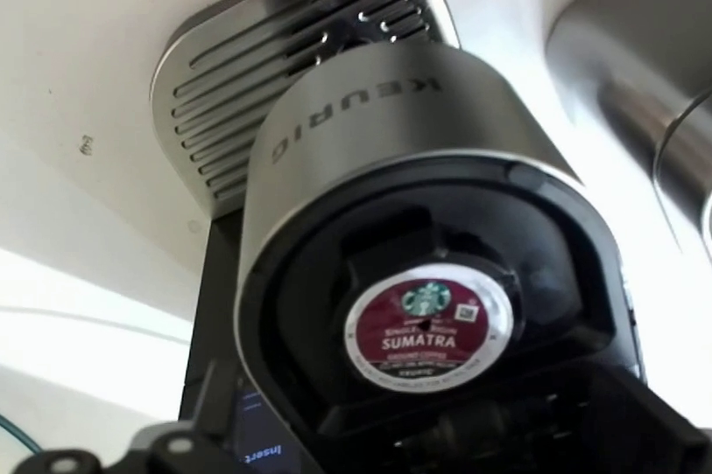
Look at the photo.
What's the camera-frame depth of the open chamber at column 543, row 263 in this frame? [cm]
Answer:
Roughly 19.4 cm from the viewpoint.
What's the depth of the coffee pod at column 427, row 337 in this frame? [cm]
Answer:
Roughly 20.0 cm from the viewpoint.
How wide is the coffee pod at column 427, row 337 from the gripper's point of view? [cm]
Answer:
I'd estimate 5.1 cm.
